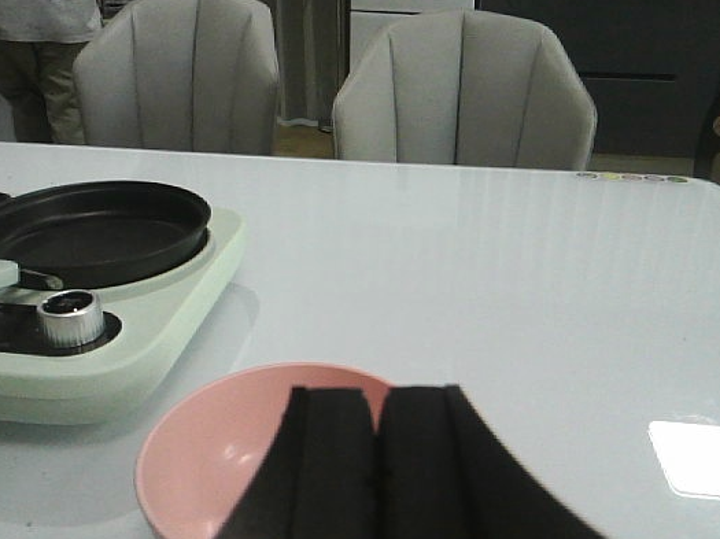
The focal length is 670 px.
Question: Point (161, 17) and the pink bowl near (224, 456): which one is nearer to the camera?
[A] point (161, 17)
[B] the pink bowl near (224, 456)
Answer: B

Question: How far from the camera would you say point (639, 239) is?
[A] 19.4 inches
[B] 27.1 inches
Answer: B

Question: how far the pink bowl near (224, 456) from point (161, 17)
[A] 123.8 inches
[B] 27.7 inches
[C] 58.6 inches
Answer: C

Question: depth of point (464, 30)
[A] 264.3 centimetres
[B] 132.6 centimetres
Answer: B

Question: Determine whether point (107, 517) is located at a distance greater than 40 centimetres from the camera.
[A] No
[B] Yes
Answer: A

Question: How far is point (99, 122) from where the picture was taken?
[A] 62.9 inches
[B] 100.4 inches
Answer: A

